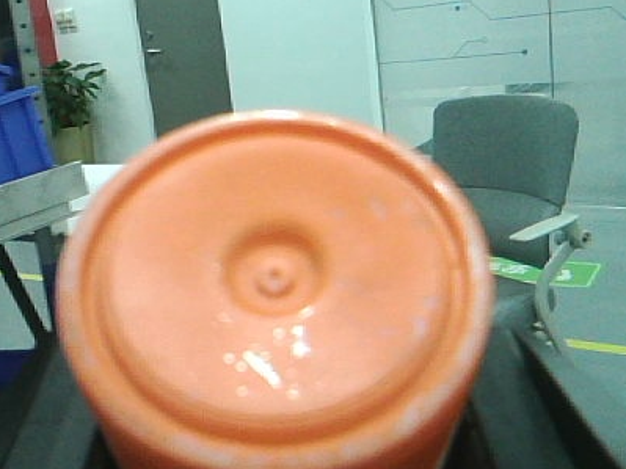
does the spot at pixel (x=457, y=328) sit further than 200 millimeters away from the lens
No
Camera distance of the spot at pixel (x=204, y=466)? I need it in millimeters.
I'd say 72 millimeters.
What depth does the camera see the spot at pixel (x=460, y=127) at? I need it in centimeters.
215.6 centimeters, roughly.
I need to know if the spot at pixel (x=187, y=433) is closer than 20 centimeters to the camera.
Yes
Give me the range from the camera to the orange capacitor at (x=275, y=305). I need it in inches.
About 3.1 inches from the camera.
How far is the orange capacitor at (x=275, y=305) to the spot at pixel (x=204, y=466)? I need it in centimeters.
Looks like 1.7 centimeters.
